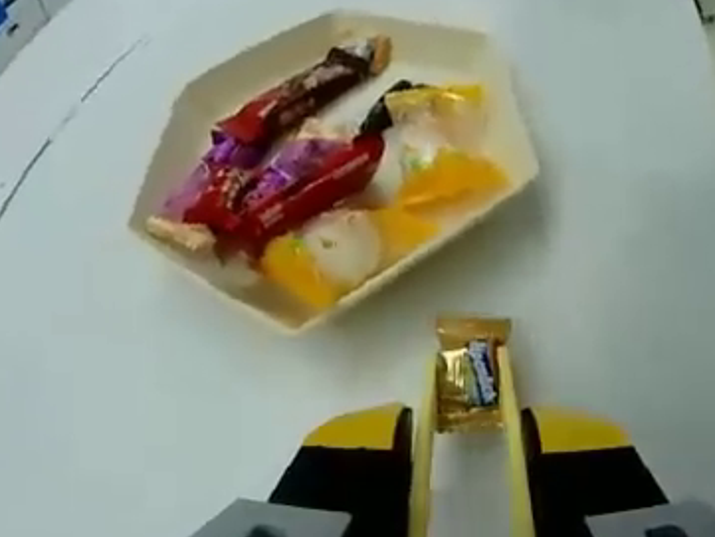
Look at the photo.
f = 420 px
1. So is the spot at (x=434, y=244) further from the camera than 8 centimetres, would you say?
yep
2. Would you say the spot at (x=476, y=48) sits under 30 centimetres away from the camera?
yep
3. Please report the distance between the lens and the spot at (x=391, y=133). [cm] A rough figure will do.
22 centimetres
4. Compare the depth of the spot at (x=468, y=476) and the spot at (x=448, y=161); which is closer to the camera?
the spot at (x=468, y=476)
